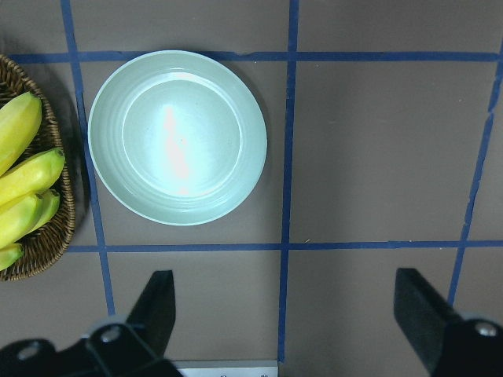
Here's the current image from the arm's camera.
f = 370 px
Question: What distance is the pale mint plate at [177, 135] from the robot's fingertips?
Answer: 30.2 centimetres

